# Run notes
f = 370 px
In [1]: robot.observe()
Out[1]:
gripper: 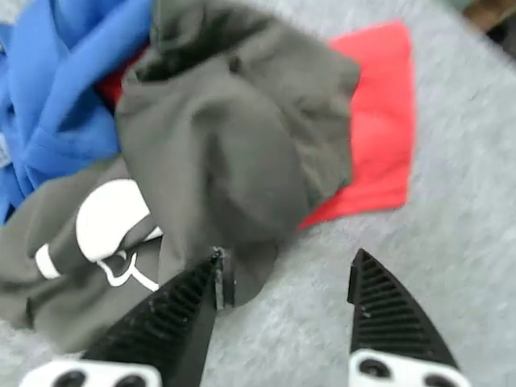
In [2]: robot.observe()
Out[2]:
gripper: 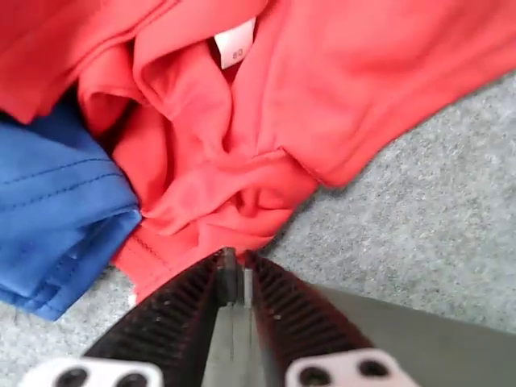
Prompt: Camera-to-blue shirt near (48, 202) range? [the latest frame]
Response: Approximately 0.11 metres

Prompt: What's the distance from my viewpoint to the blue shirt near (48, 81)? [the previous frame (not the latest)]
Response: Approximately 0.16 metres

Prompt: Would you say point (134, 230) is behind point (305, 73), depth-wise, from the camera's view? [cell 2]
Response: Yes

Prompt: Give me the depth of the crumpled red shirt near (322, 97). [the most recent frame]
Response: Approximately 0.13 metres

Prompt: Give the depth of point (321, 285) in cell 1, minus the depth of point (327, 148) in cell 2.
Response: 0.10 metres

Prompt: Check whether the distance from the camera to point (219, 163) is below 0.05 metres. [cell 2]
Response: No

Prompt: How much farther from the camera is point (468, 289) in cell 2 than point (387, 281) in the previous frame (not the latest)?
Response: 0.06 metres

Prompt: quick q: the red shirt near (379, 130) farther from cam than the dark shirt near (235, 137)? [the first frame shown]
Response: Yes

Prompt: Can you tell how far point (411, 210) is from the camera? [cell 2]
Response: Approximately 0.16 metres

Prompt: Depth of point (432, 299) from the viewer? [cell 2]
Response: Approximately 0.17 metres

